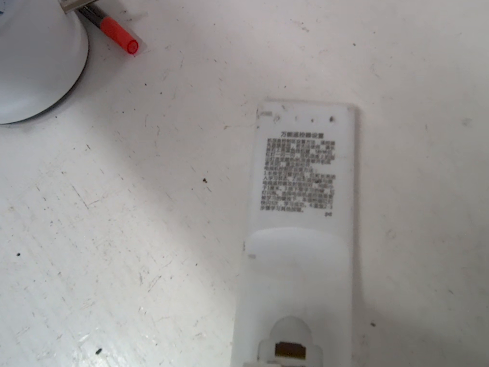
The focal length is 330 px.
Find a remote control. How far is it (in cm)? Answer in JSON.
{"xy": [304, 177], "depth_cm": 14.8}
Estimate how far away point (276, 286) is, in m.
0.146
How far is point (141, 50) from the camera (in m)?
0.200
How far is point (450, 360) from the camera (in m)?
0.138
